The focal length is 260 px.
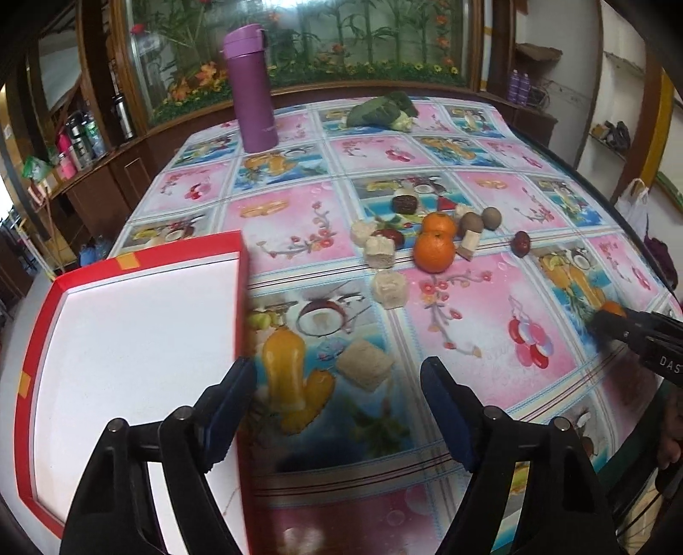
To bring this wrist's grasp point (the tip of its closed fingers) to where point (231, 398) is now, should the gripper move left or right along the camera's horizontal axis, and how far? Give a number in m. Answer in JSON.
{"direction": "left", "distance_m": 0.037}

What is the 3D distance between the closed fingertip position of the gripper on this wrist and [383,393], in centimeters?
4.0

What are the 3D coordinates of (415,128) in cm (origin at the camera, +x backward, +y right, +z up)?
(-43.0, 15.0, 31.2)

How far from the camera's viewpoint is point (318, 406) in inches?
5.62

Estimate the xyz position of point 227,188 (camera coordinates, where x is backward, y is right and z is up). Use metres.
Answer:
(-0.311, -0.149, 0.134)

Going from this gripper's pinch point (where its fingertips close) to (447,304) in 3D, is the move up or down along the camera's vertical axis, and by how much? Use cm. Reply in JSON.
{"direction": "up", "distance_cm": 2.4}

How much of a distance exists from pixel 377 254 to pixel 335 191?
127 mm

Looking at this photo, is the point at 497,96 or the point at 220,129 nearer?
the point at 220,129

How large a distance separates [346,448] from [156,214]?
0.350 meters

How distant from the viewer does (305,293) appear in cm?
19.5

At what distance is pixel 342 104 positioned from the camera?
46.8cm

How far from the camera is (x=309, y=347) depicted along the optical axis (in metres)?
0.167

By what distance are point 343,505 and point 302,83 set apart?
1.435 meters

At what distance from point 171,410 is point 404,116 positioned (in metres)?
0.519

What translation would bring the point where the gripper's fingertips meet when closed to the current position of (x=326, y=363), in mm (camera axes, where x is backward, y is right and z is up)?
(-30, -7, -12)

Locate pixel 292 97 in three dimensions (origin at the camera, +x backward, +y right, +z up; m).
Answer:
(-0.979, -0.215, 0.889)

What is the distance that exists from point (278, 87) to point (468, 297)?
1.330m

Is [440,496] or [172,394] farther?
[172,394]

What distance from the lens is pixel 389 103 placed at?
0.386 metres

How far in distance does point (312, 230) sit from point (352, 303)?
0.301ft

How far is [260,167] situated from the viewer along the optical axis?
34.0 centimetres

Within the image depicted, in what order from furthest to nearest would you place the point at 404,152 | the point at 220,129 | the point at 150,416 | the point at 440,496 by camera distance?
1. the point at 220,129
2. the point at 404,152
3. the point at 150,416
4. the point at 440,496

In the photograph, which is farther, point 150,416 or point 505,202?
point 505,202

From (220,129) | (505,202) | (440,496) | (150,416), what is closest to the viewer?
(440,496)

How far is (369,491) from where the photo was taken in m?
0.109

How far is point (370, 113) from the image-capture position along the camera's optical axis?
409mm

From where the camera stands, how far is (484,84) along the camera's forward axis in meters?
1.057
